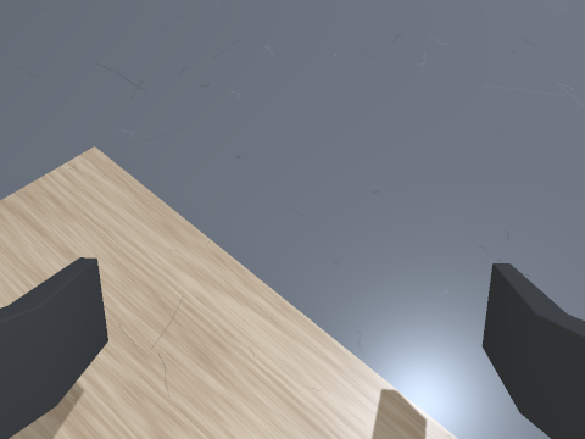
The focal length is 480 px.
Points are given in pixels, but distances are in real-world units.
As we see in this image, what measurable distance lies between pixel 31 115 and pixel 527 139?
22.4 cm

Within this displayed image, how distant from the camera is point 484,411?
0.486 ft

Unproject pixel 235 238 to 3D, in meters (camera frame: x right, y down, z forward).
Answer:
(-0.021, 0.007, 0.181)

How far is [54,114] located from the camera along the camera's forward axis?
0.697 ft

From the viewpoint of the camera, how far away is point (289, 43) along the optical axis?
258 millimetres

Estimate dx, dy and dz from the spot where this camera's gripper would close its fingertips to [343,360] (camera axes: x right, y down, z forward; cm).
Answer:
(1.5, 2.3, 3.0)

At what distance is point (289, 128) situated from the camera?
21.8cm

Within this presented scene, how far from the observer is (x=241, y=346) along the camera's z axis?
0.505 feet

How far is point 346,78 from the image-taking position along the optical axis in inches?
9.59

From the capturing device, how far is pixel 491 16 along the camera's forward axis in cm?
29.3

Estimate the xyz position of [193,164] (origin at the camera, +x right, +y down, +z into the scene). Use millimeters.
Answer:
(-41, -23, 201)

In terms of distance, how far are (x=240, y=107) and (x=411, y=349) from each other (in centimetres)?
13.1

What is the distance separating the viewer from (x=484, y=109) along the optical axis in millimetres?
238

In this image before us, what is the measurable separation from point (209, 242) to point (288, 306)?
3.8cm

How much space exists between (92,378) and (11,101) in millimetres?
134

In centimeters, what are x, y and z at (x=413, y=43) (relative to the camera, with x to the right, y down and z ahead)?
(6.8, -9.9, 26.8)

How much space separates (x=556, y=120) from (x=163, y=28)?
20.7cm

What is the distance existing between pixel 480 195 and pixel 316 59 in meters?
0.111

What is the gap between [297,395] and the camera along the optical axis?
146 millimetres
